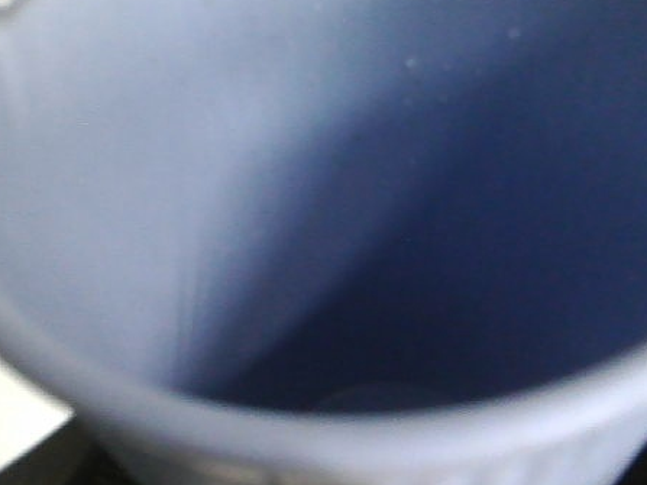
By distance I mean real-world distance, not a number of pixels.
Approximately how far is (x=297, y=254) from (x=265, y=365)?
0.079 feet

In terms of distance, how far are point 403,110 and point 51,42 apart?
0.052 metres

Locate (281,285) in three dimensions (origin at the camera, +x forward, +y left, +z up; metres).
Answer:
(0.131, 0.008, -0.008)

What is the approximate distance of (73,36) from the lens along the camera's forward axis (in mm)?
88

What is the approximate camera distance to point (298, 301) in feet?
0.445

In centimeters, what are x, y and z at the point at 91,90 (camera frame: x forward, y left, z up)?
(9.1, 2.9, 1.9)

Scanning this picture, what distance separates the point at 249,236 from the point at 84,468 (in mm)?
50

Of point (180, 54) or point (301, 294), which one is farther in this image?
point (301, 294)

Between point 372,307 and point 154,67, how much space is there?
6.6 cm

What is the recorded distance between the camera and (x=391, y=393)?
0.155 m

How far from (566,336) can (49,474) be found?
0.074 metres

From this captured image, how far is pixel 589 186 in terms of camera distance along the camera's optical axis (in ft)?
0.306

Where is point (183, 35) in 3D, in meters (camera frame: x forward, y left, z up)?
(0.098, 0.019, 0.028)

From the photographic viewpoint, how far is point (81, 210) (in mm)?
91

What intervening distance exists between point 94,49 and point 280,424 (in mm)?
62

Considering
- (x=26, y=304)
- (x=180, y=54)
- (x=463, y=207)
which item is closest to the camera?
(x=26, y=304)

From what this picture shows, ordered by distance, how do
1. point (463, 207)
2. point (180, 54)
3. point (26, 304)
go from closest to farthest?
1. point (26, 304)
2. point (180, 54)
3. point (463, 207)

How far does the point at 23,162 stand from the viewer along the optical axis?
81 millimetres

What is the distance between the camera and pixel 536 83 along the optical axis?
9.5cm

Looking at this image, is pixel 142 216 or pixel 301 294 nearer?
pixel 142 216

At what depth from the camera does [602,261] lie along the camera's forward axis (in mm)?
95

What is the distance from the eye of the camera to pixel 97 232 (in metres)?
0.094
